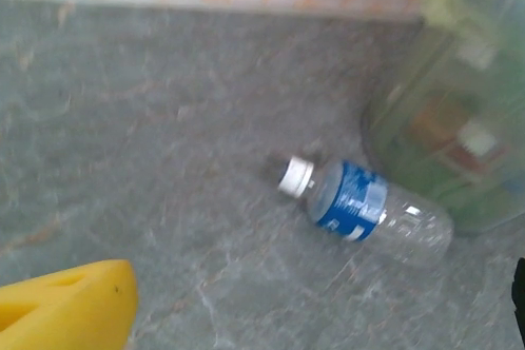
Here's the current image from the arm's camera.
To get the bin at (522, 83) onto the bottle at (369, 210), is the required image direction down or up?
Down.
So in this frame, is the gripper off to the left or the right of the bin at (522, 83)?
Left.
Looking at the image, is the bottle at (369, 210) to the left or to the right of the gripper's fingertips?
Right.
